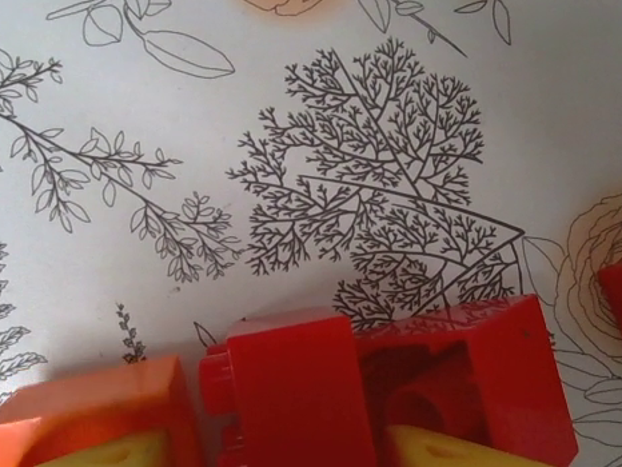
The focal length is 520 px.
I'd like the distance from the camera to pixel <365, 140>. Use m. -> 0.114 meters
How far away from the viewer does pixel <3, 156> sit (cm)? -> 10.5 centimeters
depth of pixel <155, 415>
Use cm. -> 8.4 centimeters
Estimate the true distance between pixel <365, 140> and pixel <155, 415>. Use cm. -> 7.0 centimeters
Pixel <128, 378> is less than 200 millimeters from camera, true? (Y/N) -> Y
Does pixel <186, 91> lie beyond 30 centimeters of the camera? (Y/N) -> N
